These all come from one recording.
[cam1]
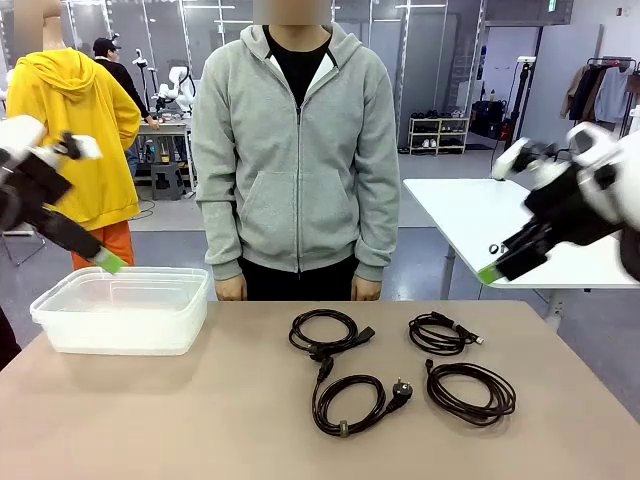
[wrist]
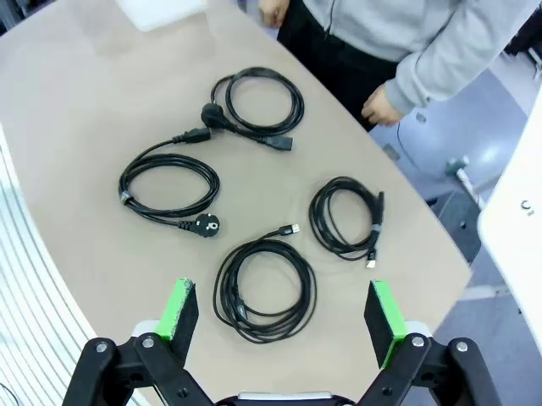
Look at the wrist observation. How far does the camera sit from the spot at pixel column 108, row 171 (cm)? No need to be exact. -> 46 centimetres
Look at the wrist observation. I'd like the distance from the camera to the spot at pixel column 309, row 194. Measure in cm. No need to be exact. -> 51 centimetres
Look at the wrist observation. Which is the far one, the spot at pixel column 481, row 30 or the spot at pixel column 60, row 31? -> the spot at pixel column 60, row 31
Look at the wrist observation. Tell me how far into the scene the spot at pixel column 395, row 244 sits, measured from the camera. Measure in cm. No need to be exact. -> 52 centimetres
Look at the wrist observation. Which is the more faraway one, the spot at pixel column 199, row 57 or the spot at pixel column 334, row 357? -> the spot at pixel column 199, row 57
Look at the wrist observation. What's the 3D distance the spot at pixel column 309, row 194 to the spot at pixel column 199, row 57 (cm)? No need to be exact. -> 36 centimetres
